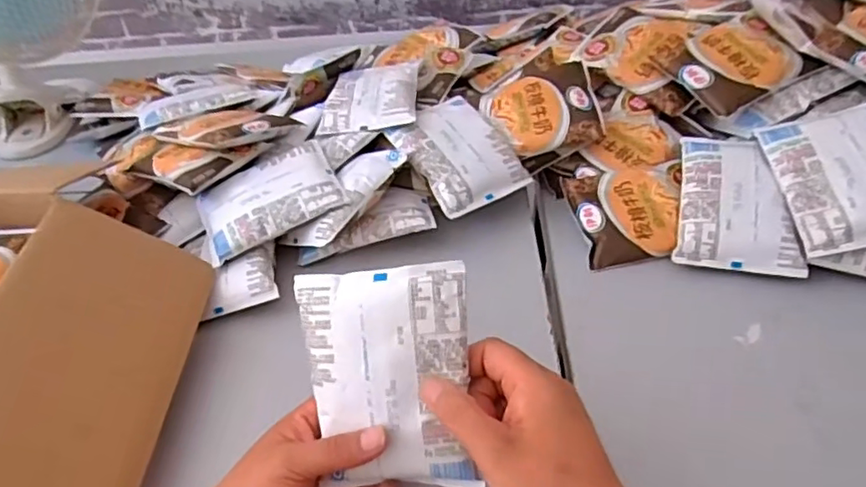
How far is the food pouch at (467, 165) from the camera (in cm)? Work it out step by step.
Opposite edges: (424, 108), (494, 202)
Real size ~ 11.1 cm
Size in the image = sqrt((494 - 424)**2 + (202 - 108)**2) = 117 px
Focal length ~ 610 px
Distance from the camera = focal length * real size / size in the image = 610 * 11.1 / 117 = 57.9 cm
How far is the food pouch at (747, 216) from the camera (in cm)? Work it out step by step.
Opposite edges: (739, 140), (739, 271)
Real size ~ 11.3 cm
Size in the image = 271 - 140 = 131 px
Distance from the camera = focal length * real size / size in the image = 610 * 11.3 / 131 = 52.6 cm
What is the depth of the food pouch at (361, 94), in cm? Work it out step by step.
Opposite edges: (315, 134), (418, 63)
Real size ~ 12.7 cm
Size in the image = sqrt((418 - 315)**2 + (134 - 63)**2) = 125 px
Distance from the camera = focal length * real size / size in the image = 610 * 12.7 / 125 = 62.0 cm
